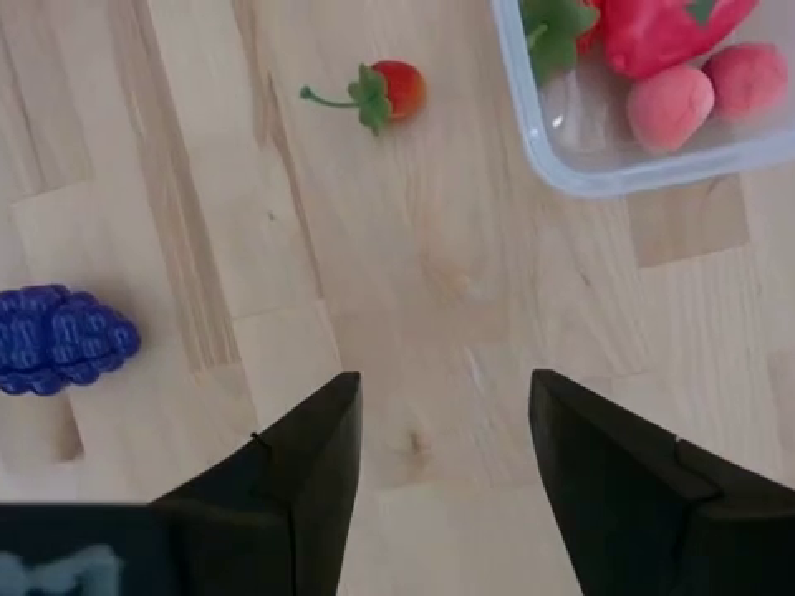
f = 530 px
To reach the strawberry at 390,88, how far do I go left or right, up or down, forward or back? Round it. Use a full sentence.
In the end effector's own frame, reaching the strawberry at 390,88 takes a move of 1 cm left, 6 cm up and 14 cm forward.
